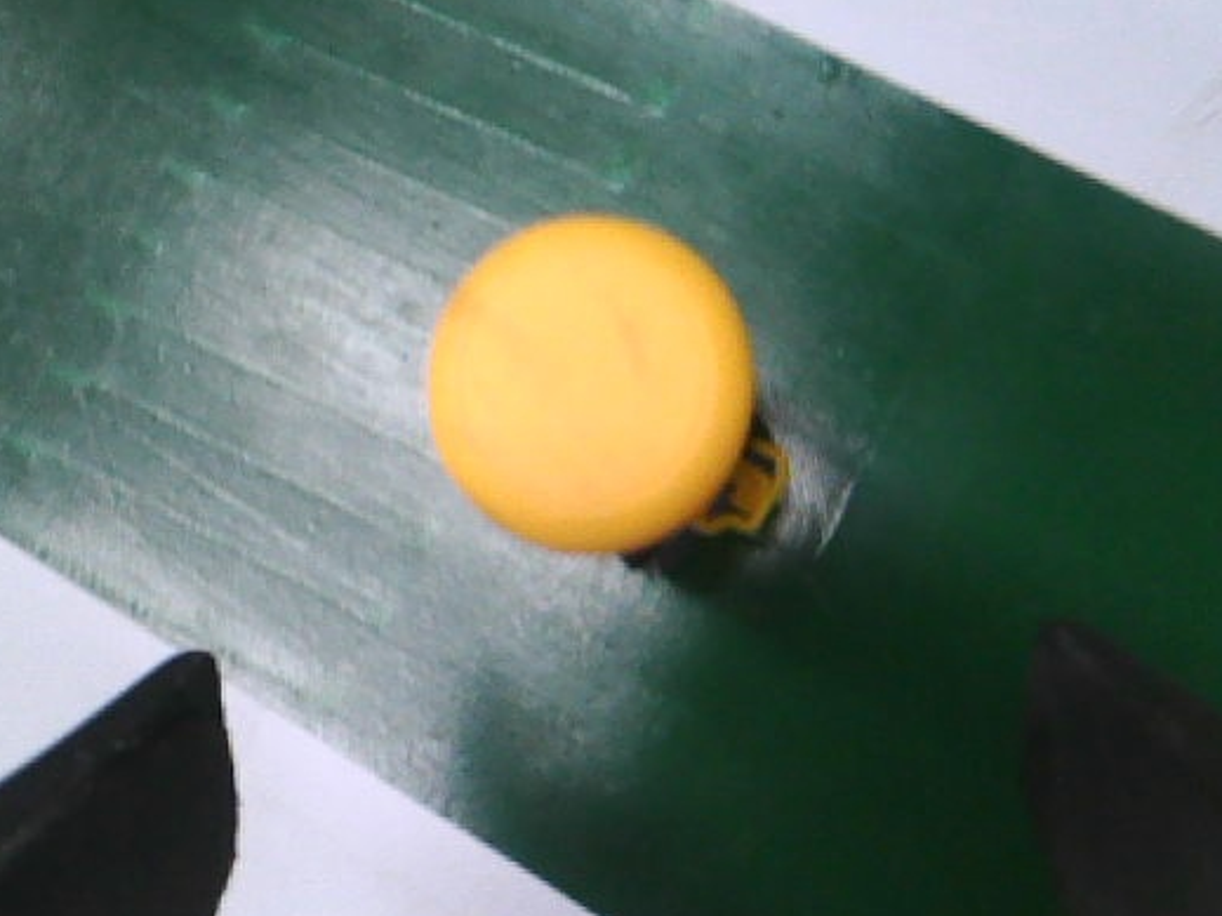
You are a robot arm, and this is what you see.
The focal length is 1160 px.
<question>Would the yellow button make it through a 2 centimetres-wide passage?</question>
<answer>No</answer>
<question>Please tell me the depth of the yellow button as seen from the camera. Report lengths in centimetres.</question>
<answer>Approximately 13 centimetres.</answer>
